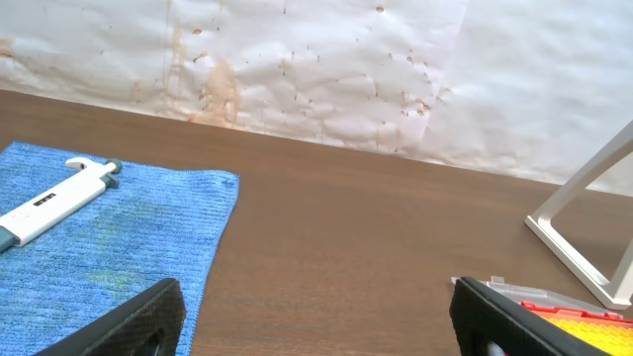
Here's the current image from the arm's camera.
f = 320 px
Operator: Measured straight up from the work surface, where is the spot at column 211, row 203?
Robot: Its height is 0.0 centimeters.
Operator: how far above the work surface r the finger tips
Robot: I'd estimate 17.0 centimeters.
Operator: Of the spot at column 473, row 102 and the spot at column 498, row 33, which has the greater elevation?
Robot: It's the spot at column 498, row 33.
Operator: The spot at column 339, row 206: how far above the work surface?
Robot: Its height is 0.0 centimeters.
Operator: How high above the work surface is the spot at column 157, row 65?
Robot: Its height is 9.1 centimeters.
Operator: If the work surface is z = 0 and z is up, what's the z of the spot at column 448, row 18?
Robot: It's 25.8 centimeters up.
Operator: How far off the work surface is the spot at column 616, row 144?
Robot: It's 16.3 centimeters up.
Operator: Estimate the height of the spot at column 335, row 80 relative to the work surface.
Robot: Its height is 12.2 centimeters.
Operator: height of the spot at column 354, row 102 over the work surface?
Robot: It's 9.0 centimeters up.
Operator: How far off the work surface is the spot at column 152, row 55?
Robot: Its height is 10.6 centimeters.
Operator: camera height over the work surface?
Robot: The camera is at 24.8 centimeters.
